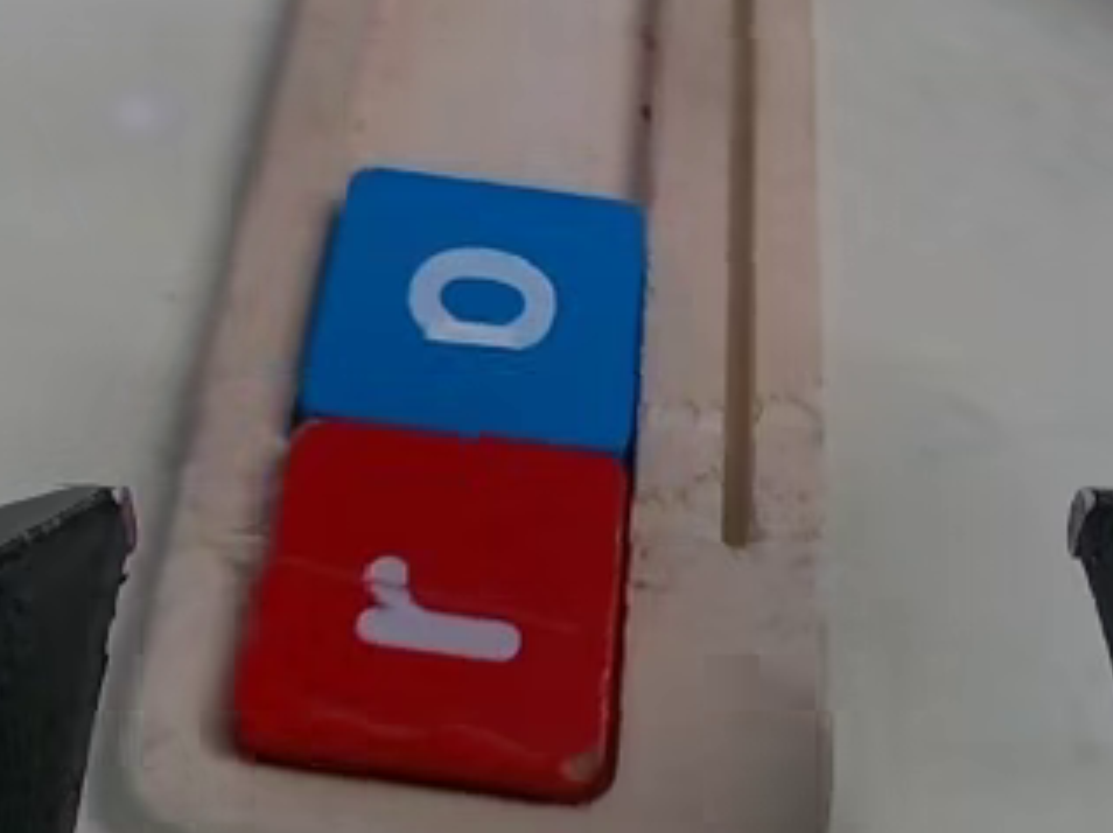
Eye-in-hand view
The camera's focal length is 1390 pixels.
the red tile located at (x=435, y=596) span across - 0.031 metres
